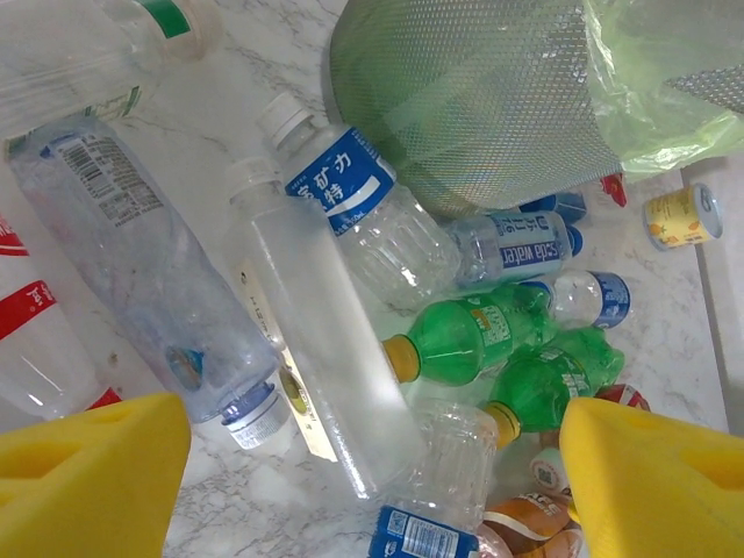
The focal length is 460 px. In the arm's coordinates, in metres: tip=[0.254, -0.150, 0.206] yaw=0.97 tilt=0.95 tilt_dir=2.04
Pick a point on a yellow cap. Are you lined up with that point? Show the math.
Yellow cap: pixel (399, 348)
Going straight down, the gripper lands at: (194, 409)
Gap right in the image ≈ 0.122 m
Gap up in the image ≈ 0.040 m
Image right, in the arm's axes = (cos(yaw), sin(yaw)) = (cos(0.97), sin(0.97)) = (0.565, 0.825)
Image up, in the arm's axes = (-sin(yaw), cos(yaw)) = (-0.825, 0.565)
Move = gap right × image right + gap up × image up = 0.122 × (0.565, 0.825) + 0.040 × (-0.825, 0.565) = (0.036, 0.123) m
Target = tip + move = (0.254, -0.150) + (0.036, 0.123) = (0.290, -0.027) m
Length of the move = √(0.036² + 0.123²) = 0.128 m
Lined up (within 0.02 m)? 0.128 ≥ 0.02, so no
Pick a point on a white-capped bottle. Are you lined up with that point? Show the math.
White-capped bottle: pixel (48, 372)
Going straight down, the gripper lands at: (194, 409)
Gap right in the image ≈ -0.062 m
Gap up in the image ≈ 0.014 m
Image right, in the arm's axes = (cos(yaw), sin(yaw)) = (cos(0.97), sin(0.97)) = (0.565, 0.825)
Image up, in the arm's axes = (-sin(yaw), cos(yaw)) = (-0.825, 0.565)
Move = gap right × image right + gap up × image up = -0.062 × (0.565, 0.825) + 0.014 × (-0.825, 0.565) = (-0.047, -0.043) m
Target = tip + move = (0.254, -0.150) + (-0.047, -0.043) = (0.207, -0.193) m
Length of the move = √((-0.047)² + (-0.043)²) = 0.064 m
Lined up (within 0.02 m)? 0.064 ≥ 0.02, so no
